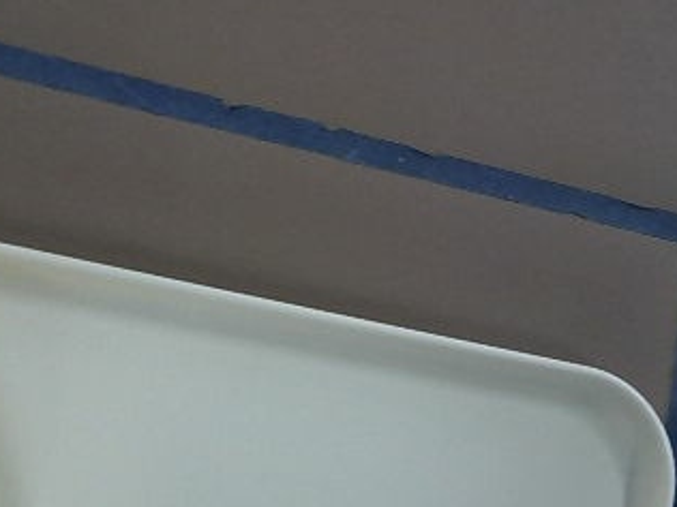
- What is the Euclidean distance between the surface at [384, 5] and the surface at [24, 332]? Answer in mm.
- About 150 mm apart.
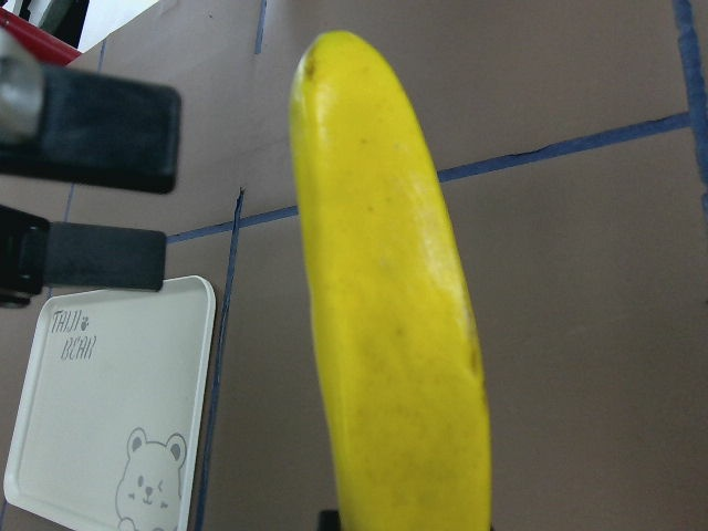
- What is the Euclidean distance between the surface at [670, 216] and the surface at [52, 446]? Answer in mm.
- About 697 mm apart.
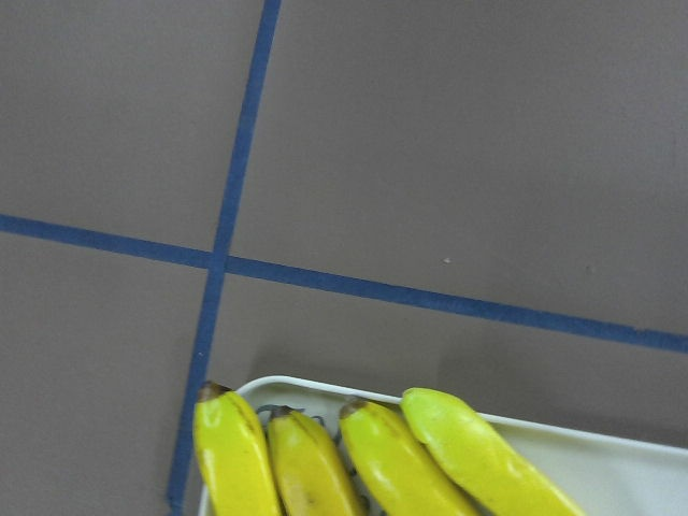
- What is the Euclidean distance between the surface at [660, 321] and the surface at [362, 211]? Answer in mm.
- About 174 mm apart.
